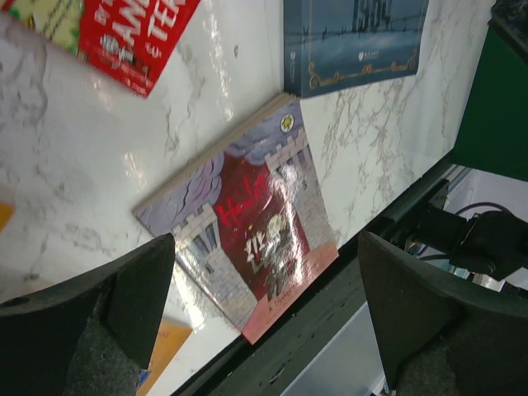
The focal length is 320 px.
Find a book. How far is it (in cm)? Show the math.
Location: (244, 212)
Edge pixels: (192, 278), (314, 171)
Size in pixels = √((314 − 192)² + (278 − 171)²) = 162 px
True size ≈ 12.6 cm
Distance = focal length × true size / size in pixels = 320 × 12.6 / 162 = 24.9 cm
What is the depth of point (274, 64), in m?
0.216
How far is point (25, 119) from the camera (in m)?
0.135
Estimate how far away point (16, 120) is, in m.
0.133
